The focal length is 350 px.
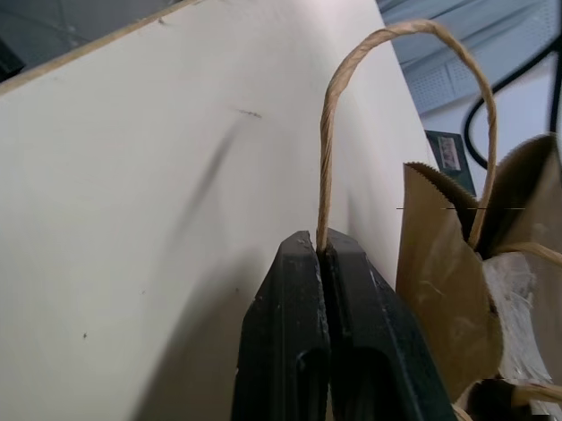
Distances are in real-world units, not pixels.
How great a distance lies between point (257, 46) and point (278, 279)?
12.2 cm

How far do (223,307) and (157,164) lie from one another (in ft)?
0.141

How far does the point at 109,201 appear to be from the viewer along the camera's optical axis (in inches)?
3.14

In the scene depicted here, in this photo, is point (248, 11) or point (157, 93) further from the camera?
point (248, 11)

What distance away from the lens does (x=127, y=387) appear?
2.85 inches

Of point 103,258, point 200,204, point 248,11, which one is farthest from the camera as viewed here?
point 248,11

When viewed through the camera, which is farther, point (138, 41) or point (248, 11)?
point (248, 11)

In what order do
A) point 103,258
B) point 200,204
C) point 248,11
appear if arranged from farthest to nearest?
point 248,11, point 200,204, point 103,258

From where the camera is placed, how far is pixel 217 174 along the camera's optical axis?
0.110 m

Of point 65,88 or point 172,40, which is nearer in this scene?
point 65,88

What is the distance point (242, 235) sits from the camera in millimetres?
113

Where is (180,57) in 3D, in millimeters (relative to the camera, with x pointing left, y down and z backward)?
(32, -48, -110)

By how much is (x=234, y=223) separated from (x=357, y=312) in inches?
2.21

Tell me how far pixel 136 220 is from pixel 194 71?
0.057m

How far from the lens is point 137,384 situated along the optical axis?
7.4cm

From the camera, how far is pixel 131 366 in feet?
0.243

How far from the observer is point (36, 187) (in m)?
0.068

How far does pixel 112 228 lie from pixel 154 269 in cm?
1.4

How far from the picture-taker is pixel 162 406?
7.7 centimetres

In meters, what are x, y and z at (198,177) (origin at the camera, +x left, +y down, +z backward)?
(0.024, -0.010, -0.102)

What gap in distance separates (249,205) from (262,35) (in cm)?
9.3

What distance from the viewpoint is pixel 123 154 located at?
0.280 ft

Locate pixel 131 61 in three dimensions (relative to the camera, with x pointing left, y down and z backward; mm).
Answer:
(40, -40, -94)
